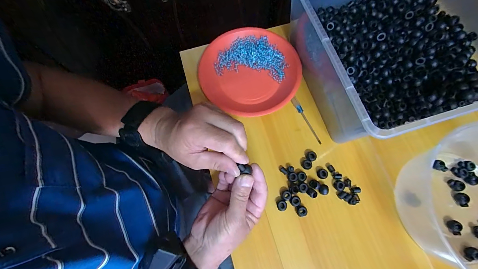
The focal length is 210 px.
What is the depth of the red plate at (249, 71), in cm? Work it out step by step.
Edges: (197, 71), (301, 71)
True size ≈ 21.6 cm
Size in pixels = 301 - 197 = 104 px
Depth = focal length * true size / size in pixels = 210 * 21.6 / 104 = 43.6 cm
